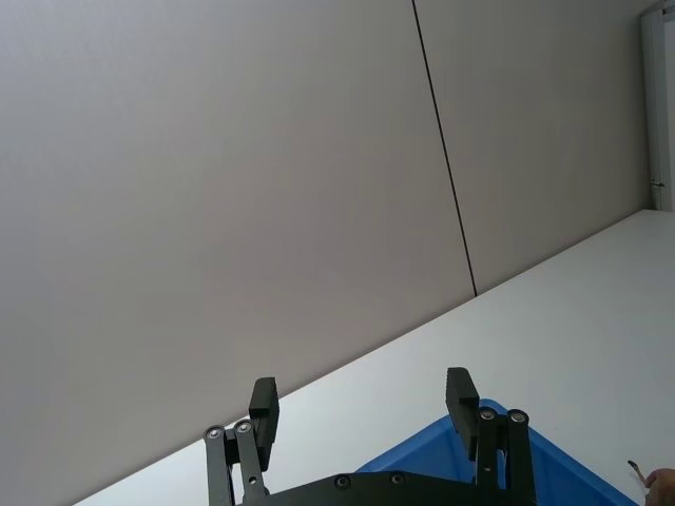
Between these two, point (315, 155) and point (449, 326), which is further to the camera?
point (449, 326)

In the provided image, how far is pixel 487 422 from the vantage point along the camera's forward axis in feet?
0.495

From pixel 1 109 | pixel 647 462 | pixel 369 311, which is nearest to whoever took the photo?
pixel 647 462

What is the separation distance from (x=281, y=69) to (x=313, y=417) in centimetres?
43.4

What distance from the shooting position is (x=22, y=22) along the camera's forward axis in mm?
403

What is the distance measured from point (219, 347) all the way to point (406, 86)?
0.426 meters

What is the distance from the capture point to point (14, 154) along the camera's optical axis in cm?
41.3

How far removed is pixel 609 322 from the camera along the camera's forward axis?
1.772 ft

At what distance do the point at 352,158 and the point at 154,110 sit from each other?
24.6cm

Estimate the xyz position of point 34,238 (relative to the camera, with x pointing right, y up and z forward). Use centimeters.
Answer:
(-31.6, 0.8, 42.6)

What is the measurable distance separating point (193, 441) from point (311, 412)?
15.7 centimetres

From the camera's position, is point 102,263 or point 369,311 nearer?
point 102,263

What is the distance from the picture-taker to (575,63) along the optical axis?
66.6 cm

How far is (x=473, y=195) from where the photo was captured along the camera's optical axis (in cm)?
64.4

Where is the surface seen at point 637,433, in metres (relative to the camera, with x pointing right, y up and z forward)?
(0.278, -0.174, 0.383)

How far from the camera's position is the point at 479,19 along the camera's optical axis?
0.590m

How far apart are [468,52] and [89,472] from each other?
737 millimetres

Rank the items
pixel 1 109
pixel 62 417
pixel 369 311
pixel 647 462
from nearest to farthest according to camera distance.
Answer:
pixel 647 462 → pixel 1 109 → pixel 62 417 → pixel 369 311

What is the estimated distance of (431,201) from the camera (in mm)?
616

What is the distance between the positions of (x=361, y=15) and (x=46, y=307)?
50.4cm

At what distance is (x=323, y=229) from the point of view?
555 mm

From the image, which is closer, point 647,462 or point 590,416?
point 647,462

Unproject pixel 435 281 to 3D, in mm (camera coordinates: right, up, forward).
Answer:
(148, -55, 645)
